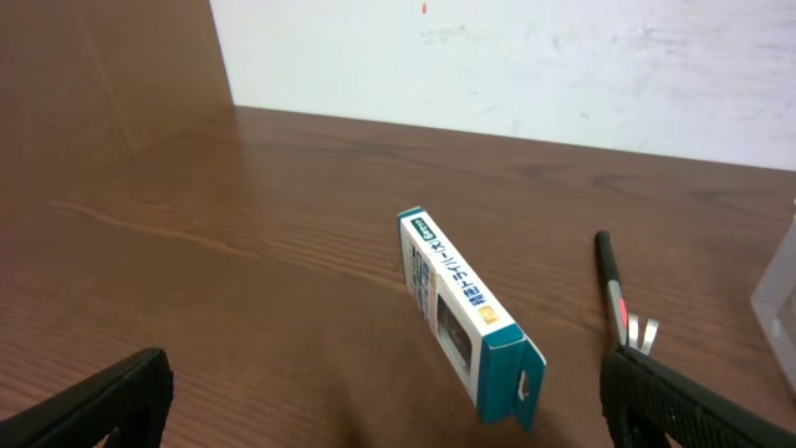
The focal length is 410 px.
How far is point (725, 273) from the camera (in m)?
0.356
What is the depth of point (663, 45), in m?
0.478
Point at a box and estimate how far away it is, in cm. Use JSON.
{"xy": [495, 359], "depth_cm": 20.8}
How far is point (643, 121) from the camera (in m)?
0.532
